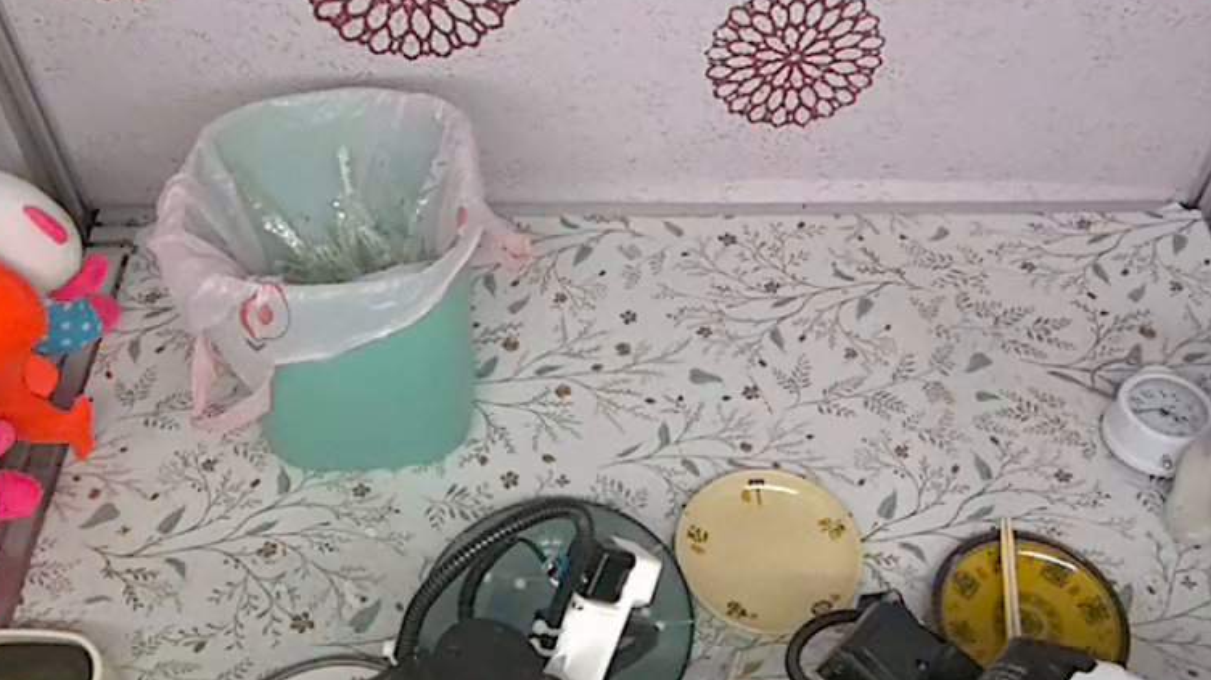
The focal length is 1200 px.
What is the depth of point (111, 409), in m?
1.094
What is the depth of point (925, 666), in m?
0.689
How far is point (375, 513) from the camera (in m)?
1.014
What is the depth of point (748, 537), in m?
0.999
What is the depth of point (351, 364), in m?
0.852
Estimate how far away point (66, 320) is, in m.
1.052
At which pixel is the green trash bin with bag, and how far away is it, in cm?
(317, 266), 101.5 cm
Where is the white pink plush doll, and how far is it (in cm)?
(82, 306), 106.4 cm
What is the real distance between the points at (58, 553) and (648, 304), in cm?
56.8
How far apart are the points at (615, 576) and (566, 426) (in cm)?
40.9
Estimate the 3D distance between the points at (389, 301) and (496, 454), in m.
0.260
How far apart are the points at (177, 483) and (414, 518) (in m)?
0.211
